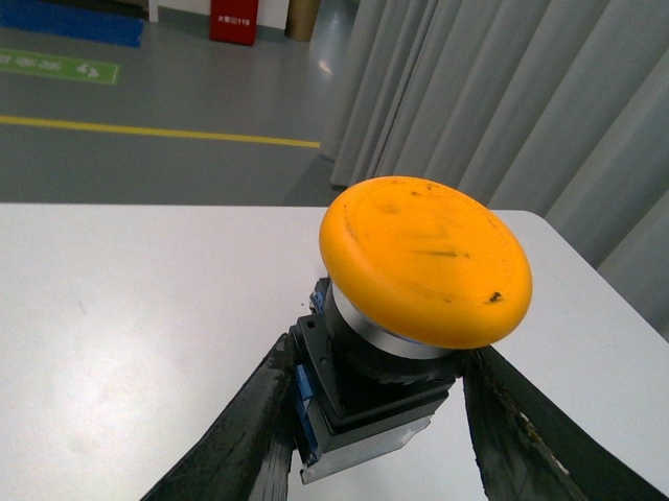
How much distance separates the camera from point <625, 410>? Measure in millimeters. The camera is 376 mm from point <625, 410>.
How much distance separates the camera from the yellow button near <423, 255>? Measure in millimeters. The camera is 69 mm from the yellow button near <423, 255>.
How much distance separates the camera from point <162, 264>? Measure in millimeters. The camera is 360 mm from point <162, 264>.
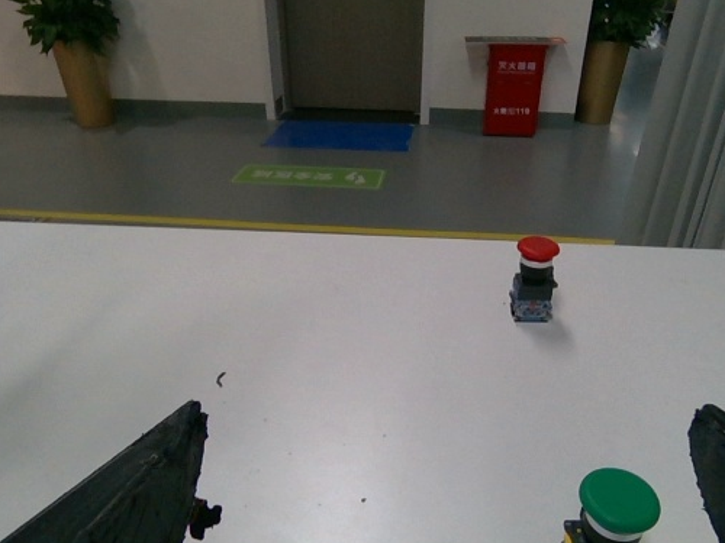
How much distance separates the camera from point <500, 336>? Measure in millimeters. The camera is 510 mm from point <500, 336>.
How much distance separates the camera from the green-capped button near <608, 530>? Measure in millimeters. The camera is 259 mm from the green-capped button near <608, 530>.
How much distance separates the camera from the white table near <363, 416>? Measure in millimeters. The camera is 427 mm from the white table near <363, 416>.
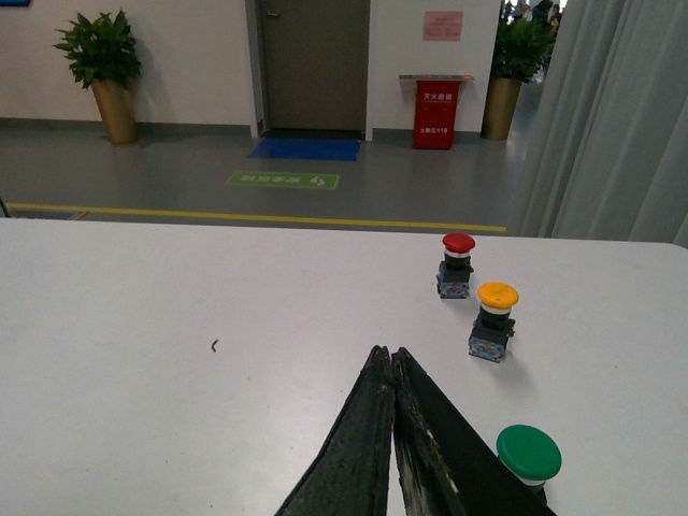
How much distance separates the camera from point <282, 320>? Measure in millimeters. The camera is 482 mm from point <282, 320>.
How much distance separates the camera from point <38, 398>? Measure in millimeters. The camera is 386 mm from point <38, 398>.
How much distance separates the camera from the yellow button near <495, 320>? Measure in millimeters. The camera is 404 mm from the yellow button near <495, 320>.
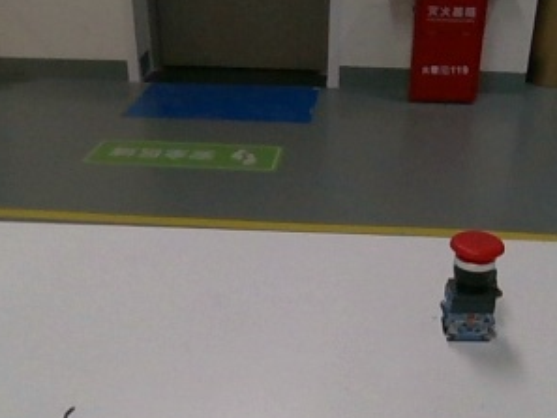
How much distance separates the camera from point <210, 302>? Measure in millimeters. The camera is 581 mm from point <210, 302>.
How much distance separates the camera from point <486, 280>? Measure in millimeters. The camera is 509 mm from point <486, 280>.
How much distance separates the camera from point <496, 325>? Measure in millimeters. The camera is 548 mm from point <496, 325>.
